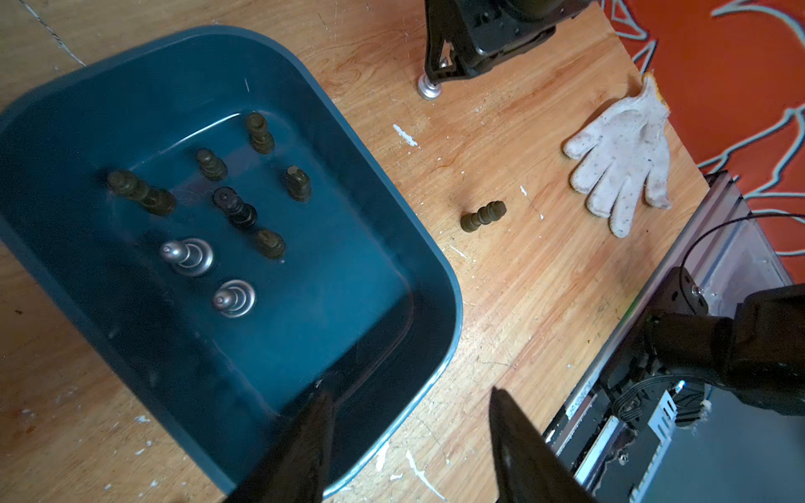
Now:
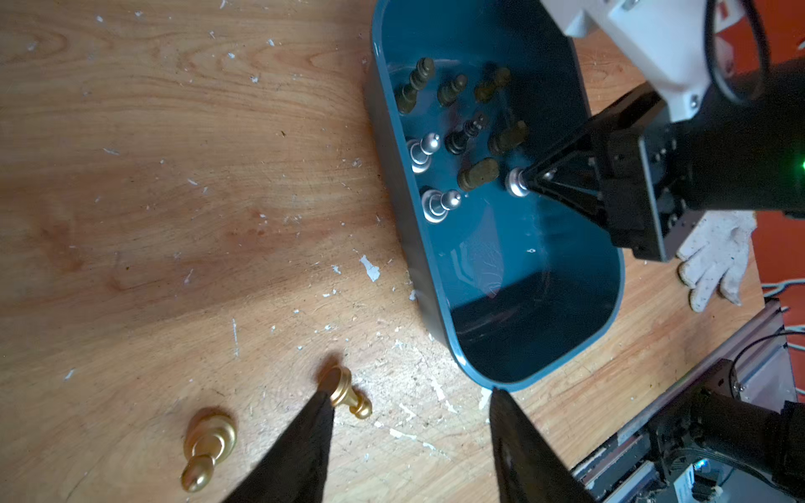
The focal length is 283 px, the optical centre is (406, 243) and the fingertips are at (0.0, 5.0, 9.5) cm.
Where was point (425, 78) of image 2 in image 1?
[127, 191]
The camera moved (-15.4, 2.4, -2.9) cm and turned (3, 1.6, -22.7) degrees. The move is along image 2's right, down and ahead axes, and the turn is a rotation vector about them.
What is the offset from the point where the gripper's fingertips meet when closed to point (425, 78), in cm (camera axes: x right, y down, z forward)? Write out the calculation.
Same point in image 1: (127, 191)
Lens distortion: small
Corrected for the turn = (127, 191) rotated by (-3, -1.6, 22.7) degrees = (156, 99)
Parallax in x = 156 − 425 = -269 px
Pixels from centre = 156 − 406 = -250 px
Depth = (focal length × move right − pixels from centre × move ahead) ÷ parallax = (283 × (-15.4) − (-250) × (-2.9)) ÷ (-269) = (-4358.2 − 725) ÷ (-269) = -5083.2 ÷ (-269) = 18.9 cm
Right of the camera ≈ 1.3 cm
Down from the camera ≈ -10.4 cm
From the fingertips = (right, down, depth) − fingertips = (1.3, -10.4, 18.9) − (0.0, 5.0, 9.5) = (1.3, -15.4, 9.4) cm
Between the fingers? no
